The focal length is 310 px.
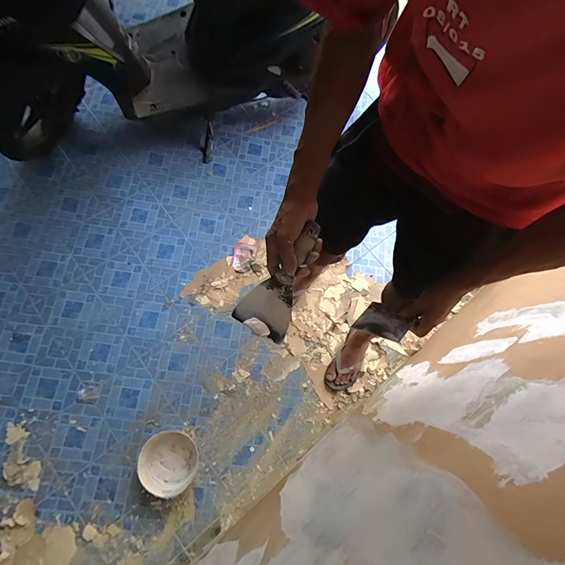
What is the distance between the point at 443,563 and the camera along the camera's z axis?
405 mm

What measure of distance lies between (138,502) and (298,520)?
624 mm

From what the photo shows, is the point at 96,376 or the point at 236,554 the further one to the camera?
the point at 96,376

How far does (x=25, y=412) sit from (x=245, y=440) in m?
0.779

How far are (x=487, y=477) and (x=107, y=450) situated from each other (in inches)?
44.85

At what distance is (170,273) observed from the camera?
128.3 centimetres

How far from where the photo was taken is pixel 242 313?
529 mm

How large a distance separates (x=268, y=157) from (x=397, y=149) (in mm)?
1125

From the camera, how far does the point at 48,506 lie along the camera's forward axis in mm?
1033

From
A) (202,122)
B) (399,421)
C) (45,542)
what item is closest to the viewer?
(399,421)

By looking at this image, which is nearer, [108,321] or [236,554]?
[236,554]

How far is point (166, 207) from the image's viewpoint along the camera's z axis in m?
1.365

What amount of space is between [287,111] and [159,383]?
1389 mm

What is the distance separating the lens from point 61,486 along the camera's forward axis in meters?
1.050

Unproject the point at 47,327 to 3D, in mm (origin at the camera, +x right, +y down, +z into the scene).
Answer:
(-895, 169, 1197)

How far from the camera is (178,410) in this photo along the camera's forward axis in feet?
3.732

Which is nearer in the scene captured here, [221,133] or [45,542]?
[45,542]

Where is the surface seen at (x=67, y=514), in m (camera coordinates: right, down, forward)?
(-0.702, 0.757, 1.026)

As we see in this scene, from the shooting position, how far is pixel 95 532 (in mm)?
1016

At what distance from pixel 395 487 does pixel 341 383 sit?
1.867 feet

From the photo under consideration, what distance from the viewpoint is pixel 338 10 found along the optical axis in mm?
328

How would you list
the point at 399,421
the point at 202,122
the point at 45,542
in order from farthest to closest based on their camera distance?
the point at 202,122 → the point at 45,542 → the point at 399,421

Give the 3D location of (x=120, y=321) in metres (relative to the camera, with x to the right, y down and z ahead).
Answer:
(-0.625, 0.151, 1.214)
